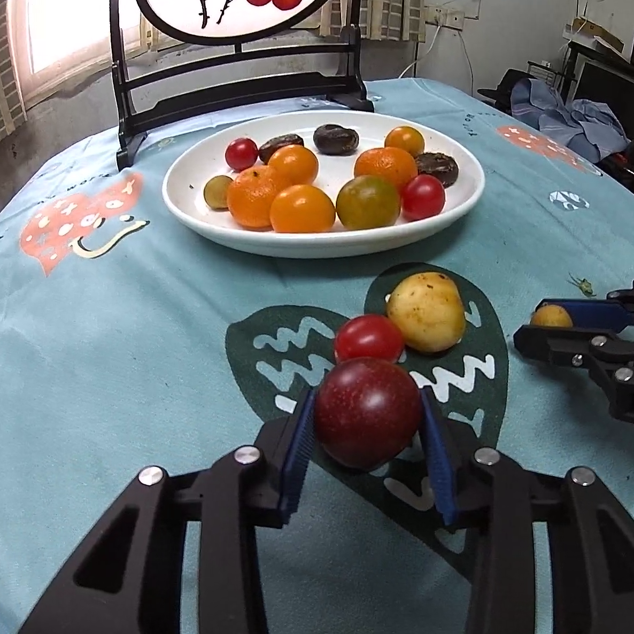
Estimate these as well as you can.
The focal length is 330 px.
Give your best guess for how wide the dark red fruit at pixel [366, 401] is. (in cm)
roughly 3.5 centimetres
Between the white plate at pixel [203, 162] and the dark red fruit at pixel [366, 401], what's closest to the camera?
The dark red fruit.
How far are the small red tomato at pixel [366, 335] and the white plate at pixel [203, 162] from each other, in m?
roughly 0.239 metres
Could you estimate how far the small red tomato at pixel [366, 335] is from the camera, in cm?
It's roughly 13.9 centimetres from the lens.
